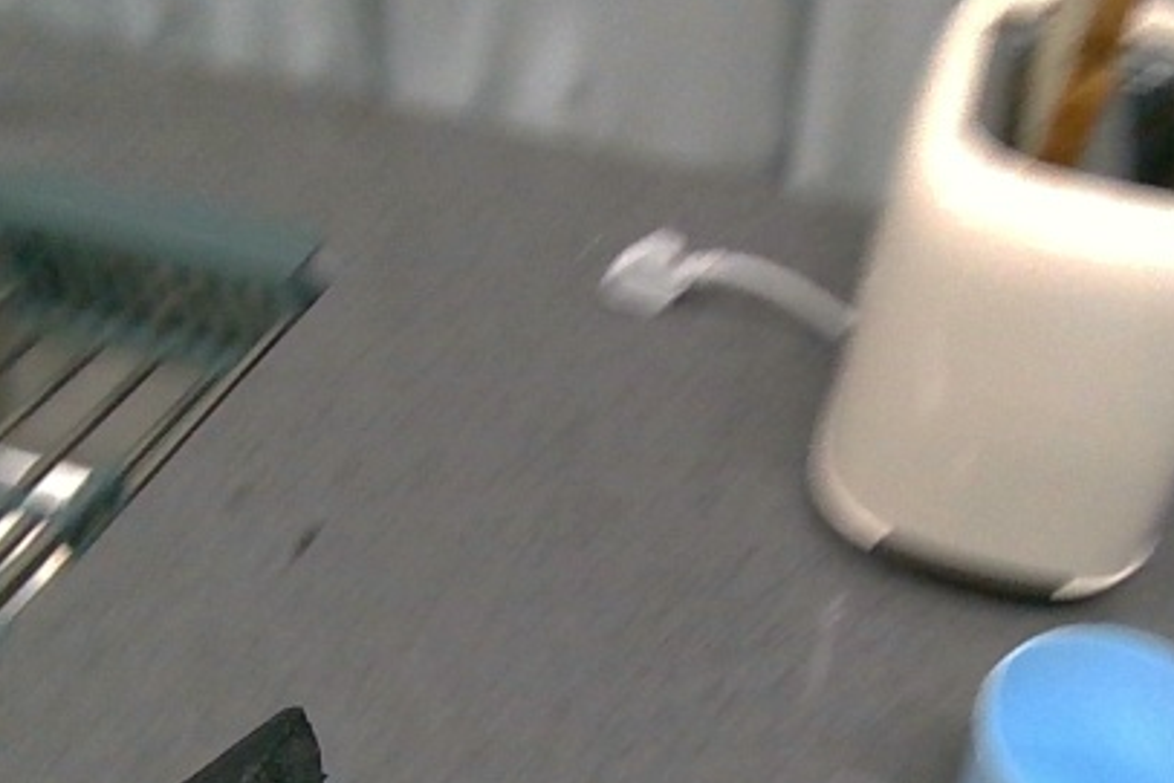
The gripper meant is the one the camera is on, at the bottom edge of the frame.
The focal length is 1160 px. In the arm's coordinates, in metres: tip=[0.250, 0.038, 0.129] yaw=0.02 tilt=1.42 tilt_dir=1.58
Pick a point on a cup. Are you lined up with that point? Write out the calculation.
Cup: at (1126, 769)
Spot straight below the gripper: below the image
Gap right in the image ≈ 0.139 m
Gap up in the image ≈ 0.171 m
Image right, in the arm's axes = (cos(yaw), sin(yaw)) = (cos(0.02), sin(0.02)) = (1.000, 0.020)
Image up, in the arm's axes = (-sin(yaw), cos(yaw)) = (-0.020, 1.000)
Move = gap right · image right + gap up · image up = 0.139 · (1.000, 0.020) + 0.171 · (-0.020, 1.000) = (0.136, 0.174) m
New position = tip + move = (0.250, 0.038) + (0.136, 0.174) = (0.386, 0.212) m
Length of the move = √(0.136² + 0.174²) = 0.221 m
Lined up (within 0.02 m)? 0.221 ≥ 0.02, so no
